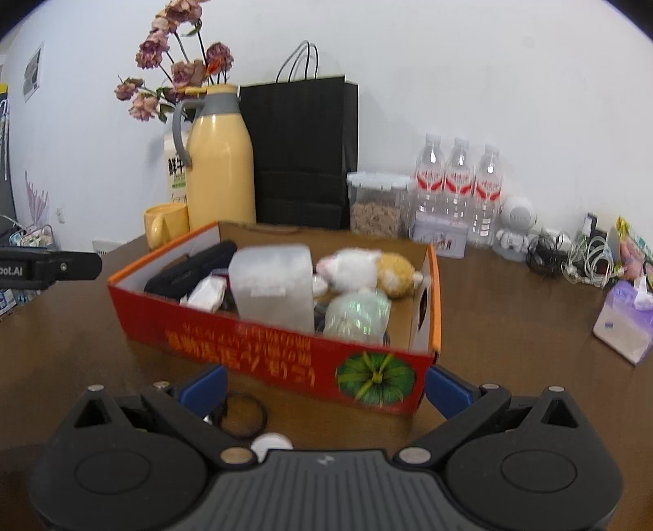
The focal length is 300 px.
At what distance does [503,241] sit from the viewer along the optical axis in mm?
565

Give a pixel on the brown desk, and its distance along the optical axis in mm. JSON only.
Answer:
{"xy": [510, 327], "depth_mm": 335}

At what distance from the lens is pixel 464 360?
285mm

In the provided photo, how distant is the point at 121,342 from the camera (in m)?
0.29

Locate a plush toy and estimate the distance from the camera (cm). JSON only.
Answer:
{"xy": [367, 268], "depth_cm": 29.0}

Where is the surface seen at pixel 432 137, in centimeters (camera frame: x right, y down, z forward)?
(21.5, -32.1, 53.2)

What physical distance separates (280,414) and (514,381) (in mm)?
226

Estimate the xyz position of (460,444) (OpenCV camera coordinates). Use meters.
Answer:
(0.032, 0.036, 0.061)

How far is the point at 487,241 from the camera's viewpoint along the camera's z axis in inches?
23.03

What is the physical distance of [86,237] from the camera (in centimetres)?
110.7

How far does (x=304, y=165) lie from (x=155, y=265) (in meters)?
0.36

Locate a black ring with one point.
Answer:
(244, 416)

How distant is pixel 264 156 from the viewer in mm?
592

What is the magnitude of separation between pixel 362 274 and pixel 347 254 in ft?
0.09

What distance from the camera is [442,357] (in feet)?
0.95

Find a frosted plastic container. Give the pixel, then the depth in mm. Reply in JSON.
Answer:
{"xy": [274, 286], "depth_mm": 225}

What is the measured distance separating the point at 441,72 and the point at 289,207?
448mm

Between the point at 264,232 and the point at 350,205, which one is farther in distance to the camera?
the point at 350,205

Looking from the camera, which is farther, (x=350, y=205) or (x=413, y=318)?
(x=350, y=205)

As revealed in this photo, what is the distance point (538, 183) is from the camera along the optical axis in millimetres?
514
